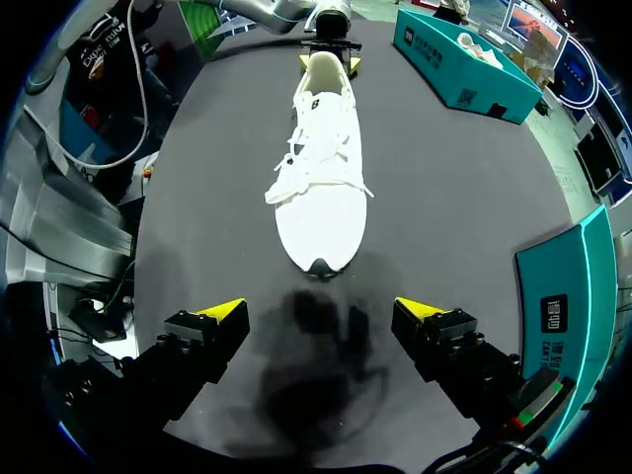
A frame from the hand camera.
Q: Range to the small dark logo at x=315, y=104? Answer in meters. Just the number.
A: 0.217
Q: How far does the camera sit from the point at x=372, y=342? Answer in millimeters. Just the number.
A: 209
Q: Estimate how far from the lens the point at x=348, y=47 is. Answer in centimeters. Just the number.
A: 33.7
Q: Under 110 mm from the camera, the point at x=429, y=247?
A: No
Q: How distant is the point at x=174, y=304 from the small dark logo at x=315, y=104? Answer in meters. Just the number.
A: 0.326
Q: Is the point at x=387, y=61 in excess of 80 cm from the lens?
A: No
